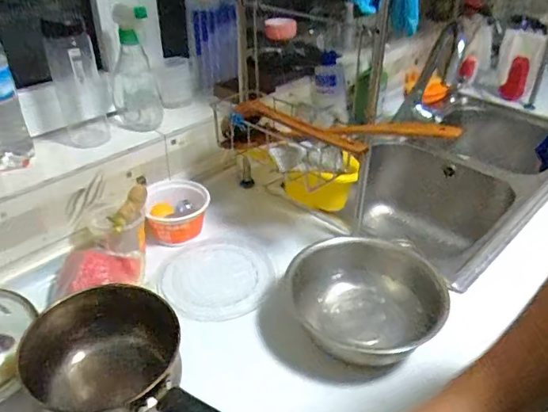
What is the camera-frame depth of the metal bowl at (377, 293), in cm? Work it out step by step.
Opposite edges: (285, 296), (450, 297)
Actual size across the line of sight ≈ 23.1 cm
Apparent size = √((450 - 285)² + (297 - 296)²) = 165 px
Focal length ≈ 480 px
Distance from the camera = focal length × actual size / apparent size = 480 × 23.1 / 165 = 67.2 cm
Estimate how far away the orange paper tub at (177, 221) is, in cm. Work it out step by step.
Opposite edges: (178, 178), (178, 245)
Actual size across the line of sight ≈ 11.5 cm
Apparent size = 245 - 178 = 67 px
Distance from the camera = focal length × actual size / apparent size = 480 × 11.5 / 67 = 82.4 cm
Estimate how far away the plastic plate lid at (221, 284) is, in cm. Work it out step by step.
Opposite edges: (156, 278), (272, 278)
Actual size across the line of sight ≈ 18.2 cm
Apparent size = 272 - 156 = 116 px
Distance from the camera = focal length × actual size / apparent size = 480 × 18.2 / 116 = 75.3 cm
